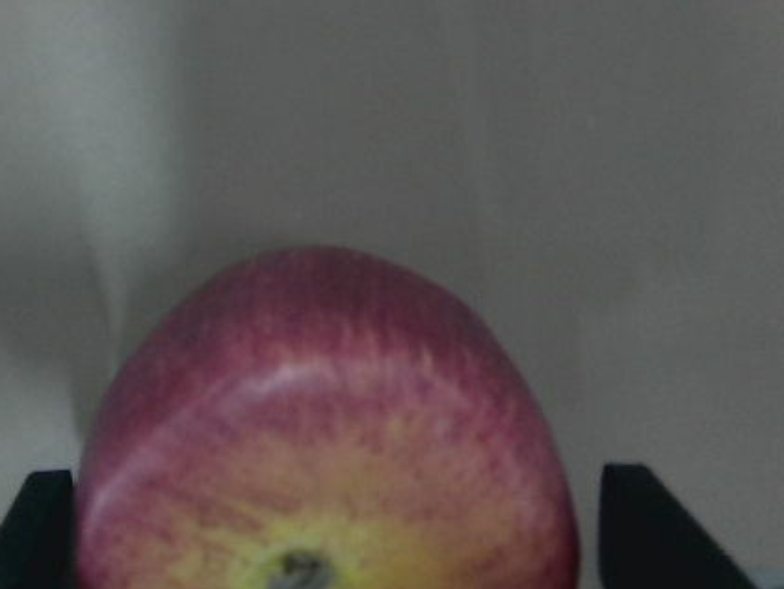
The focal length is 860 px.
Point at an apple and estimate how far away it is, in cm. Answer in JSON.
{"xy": [320, 448], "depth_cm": 12.7}
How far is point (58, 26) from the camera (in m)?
0.168
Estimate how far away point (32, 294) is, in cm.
17.4
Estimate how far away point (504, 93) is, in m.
0.170
